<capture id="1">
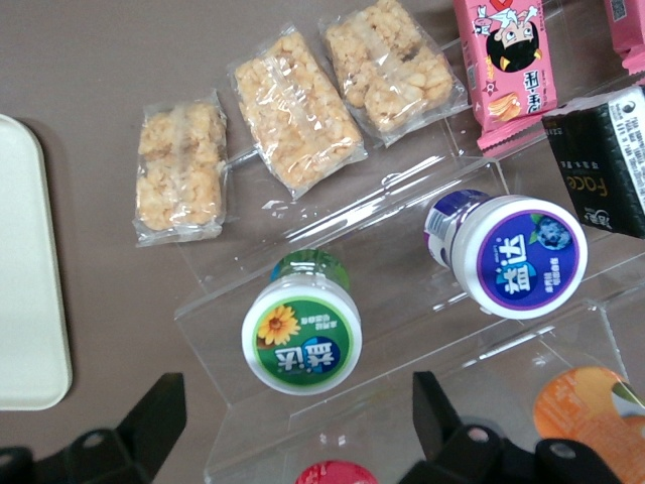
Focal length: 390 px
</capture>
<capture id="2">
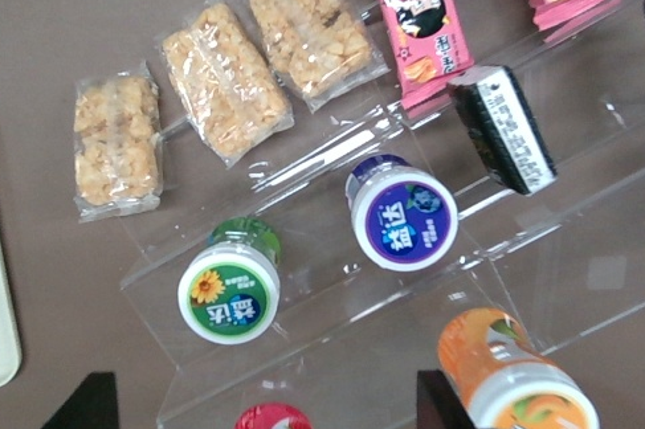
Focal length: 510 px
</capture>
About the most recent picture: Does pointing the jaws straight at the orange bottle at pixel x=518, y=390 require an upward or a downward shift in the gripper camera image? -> down
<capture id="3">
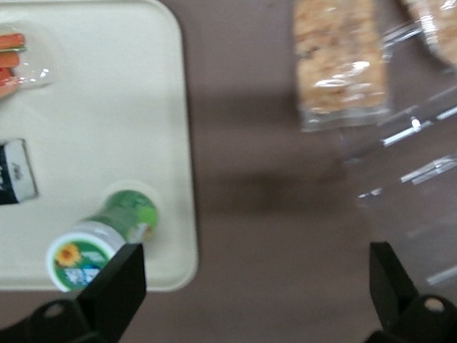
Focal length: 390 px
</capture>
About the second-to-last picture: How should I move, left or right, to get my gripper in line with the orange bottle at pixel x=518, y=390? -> right
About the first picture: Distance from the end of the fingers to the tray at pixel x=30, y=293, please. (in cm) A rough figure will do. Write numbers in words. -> thirty-two centimetres
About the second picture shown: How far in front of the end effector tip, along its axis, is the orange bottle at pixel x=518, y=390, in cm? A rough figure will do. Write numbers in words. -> seven centimetres
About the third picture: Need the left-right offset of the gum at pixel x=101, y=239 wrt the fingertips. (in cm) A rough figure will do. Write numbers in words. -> left: twelve centimetres
